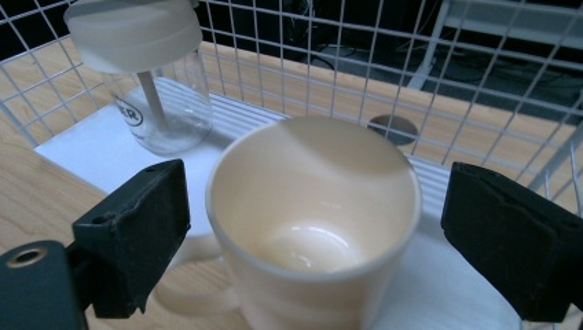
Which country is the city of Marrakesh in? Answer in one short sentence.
Marrakesh is in Morocco.

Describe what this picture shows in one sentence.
An empty cream mug sits between the open black jaws of a gripper, with a clear lidded jar behind it and a white wire grid around a wooden surface.

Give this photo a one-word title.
Mug

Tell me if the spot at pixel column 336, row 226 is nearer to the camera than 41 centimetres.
Yes.

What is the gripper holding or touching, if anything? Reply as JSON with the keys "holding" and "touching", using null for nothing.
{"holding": null, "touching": null}

